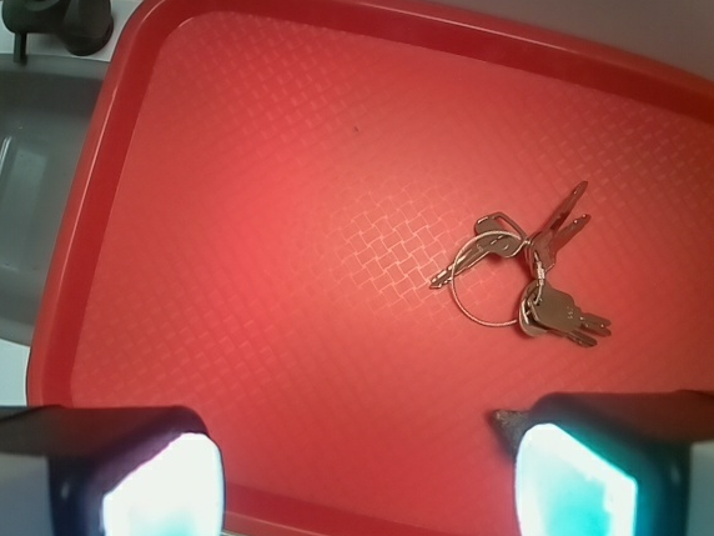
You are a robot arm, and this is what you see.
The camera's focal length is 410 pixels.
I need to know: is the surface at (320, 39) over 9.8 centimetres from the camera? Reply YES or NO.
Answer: YES
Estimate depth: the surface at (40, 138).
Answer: 24.2 centimetres
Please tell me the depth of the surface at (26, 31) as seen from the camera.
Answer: 23.5 centimetres
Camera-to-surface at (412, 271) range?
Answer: 23.0 centimetres
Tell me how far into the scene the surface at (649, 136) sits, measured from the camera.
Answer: 23.7 centimetres
